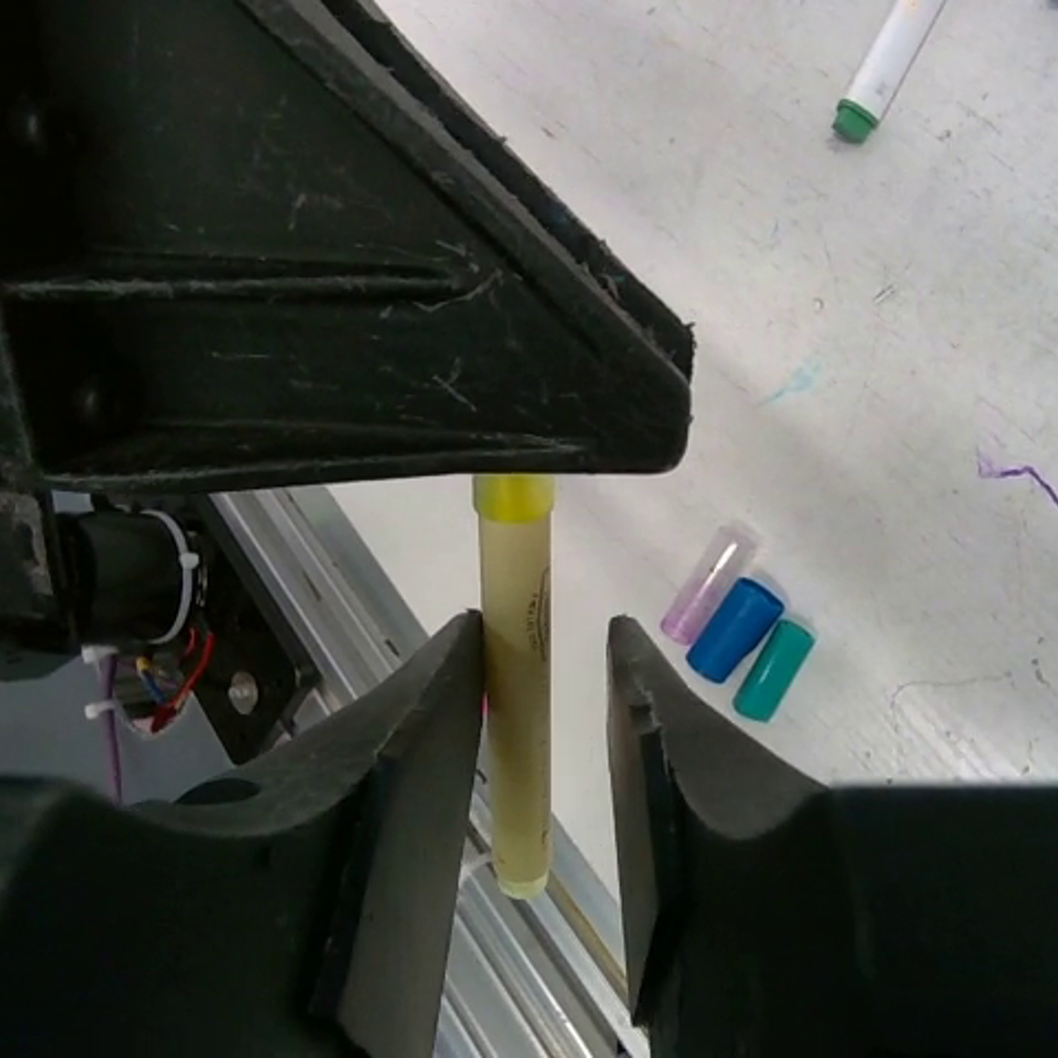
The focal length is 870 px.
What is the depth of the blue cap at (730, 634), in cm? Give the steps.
Actual size ≈ 3.3 cm
Edges: (702, 673), (766, 587)
Size in pixels = √((766 - 702)² + (673 - 587)²) = 107 px
Distance from the camera = focal length · actual size / size in pixels = 870 · 3.3 / 107 = 26.8 cm
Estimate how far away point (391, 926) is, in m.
0.08
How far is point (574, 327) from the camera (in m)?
0.11
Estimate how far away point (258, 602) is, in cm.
40.3
